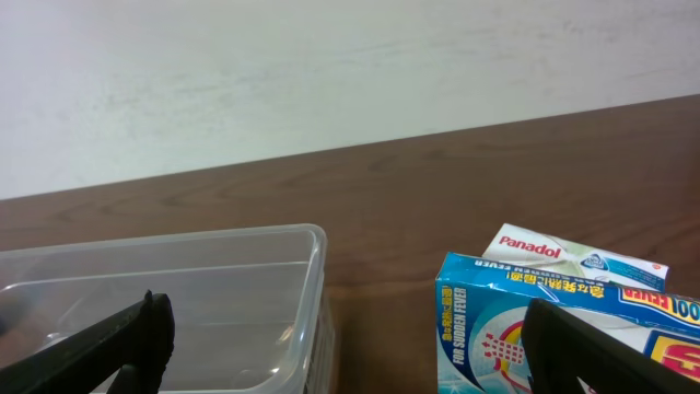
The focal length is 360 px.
**Which one is less deep in the scene, the spot at pixel (681,199) or the blue box at (493,317)?**
The blue box at (493,317).

**What distance is the spot at pixel (506,238) from the camera at?**
315 mm.

**If you measured straight from the blue box at (493,317) to the spot at pixel (506,238) with a ruler, what would you get?**
147 mm.

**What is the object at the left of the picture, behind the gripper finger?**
A clear plastic container

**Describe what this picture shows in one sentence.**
Two dark gripper fingers reach over a brown wooden table holding a clear plastic container on the left and two printed medicine-style boxes on the right, with a pale wall behind.

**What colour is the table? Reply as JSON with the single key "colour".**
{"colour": "brown"}

